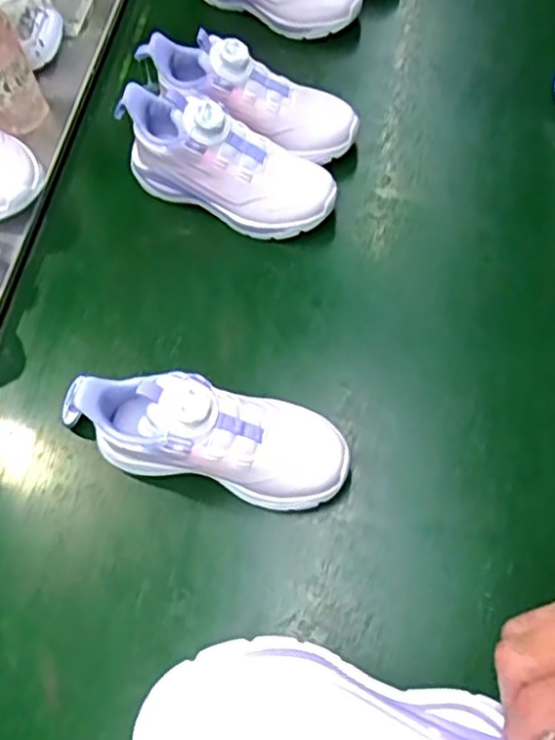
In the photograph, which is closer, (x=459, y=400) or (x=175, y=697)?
(x=175, y=697)

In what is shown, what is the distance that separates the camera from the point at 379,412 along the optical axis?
620mm

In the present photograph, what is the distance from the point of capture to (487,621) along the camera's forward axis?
0.529 meters

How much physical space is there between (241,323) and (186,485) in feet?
0.570

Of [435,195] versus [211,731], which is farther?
[435,195]

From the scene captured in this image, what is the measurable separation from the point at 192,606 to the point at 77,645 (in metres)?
0.095

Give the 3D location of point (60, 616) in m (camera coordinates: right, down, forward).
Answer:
(-0.175, 0.199, 0.568)

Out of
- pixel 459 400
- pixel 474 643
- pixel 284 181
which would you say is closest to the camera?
pixel 474 643

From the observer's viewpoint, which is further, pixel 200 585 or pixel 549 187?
pixel 549 187

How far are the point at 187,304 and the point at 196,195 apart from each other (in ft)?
0.375

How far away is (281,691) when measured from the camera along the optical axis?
360mm

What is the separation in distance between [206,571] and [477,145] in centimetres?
53.4

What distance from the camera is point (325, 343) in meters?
0.660

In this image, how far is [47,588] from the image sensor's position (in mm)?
580

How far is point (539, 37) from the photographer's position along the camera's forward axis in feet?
2.761

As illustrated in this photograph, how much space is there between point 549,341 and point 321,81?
378 mm

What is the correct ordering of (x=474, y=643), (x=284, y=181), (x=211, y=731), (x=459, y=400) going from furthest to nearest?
1. (x=284, y=181)
2. (x=459, y=400)
3. (x=474, y=643)
4. (x=211, y=731)

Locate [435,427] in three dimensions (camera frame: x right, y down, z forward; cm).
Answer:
(13.9, 5.1, 60.3)

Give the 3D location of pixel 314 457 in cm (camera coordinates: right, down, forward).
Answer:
(3.0, 7.0, 56.0)

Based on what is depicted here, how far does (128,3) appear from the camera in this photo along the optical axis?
2.934ft

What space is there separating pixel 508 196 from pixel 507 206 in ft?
0.044

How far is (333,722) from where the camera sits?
35.1 centimetres

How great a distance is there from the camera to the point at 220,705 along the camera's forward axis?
0.357m
